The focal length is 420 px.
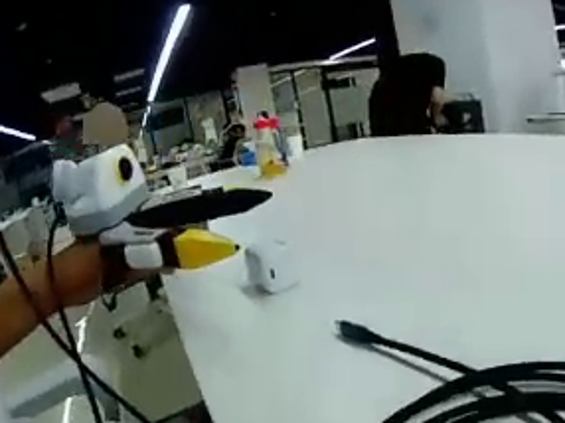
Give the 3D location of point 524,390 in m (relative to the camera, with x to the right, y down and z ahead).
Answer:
(0.098, 0.071, 0.138)

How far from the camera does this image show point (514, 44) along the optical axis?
210.7 centimetres

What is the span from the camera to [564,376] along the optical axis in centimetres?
13.1

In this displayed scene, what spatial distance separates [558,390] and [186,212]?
285 millimetres

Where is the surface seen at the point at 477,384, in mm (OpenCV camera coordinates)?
(78, 68, 144)

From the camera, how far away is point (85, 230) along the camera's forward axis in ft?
1.113

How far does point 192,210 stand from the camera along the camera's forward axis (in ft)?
1.092

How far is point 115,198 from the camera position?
1.089 ft

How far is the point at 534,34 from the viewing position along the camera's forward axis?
212.1cm

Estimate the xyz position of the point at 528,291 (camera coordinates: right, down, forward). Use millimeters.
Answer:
(142, 43, 209)

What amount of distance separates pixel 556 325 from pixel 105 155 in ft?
1.138

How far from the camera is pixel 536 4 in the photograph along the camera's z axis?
209.6 centimetres

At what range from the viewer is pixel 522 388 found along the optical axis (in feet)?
0.456

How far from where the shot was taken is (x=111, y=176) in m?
0.336
